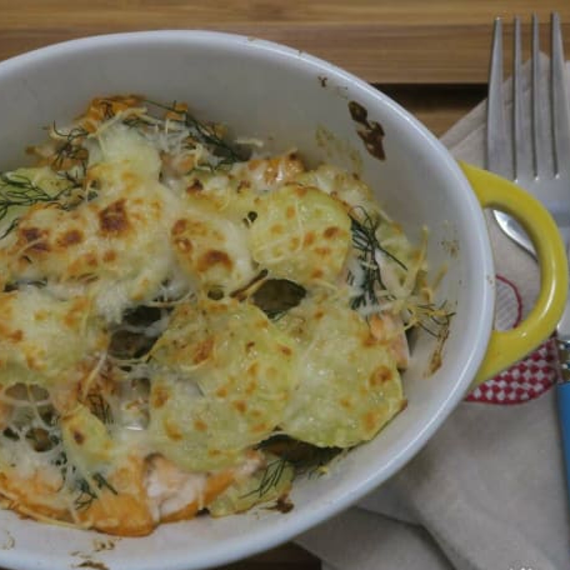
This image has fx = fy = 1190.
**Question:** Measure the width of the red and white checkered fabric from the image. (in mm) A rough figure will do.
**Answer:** Approximately 30 millimetres.

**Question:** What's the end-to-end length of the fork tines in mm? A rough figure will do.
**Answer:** close to 51 millimetres

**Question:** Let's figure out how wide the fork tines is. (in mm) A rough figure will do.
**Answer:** 25 millimetres

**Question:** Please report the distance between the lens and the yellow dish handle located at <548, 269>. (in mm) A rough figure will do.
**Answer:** 316 millimetres or so.

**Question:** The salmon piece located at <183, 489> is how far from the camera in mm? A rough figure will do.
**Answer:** Close to 329 millimetres.

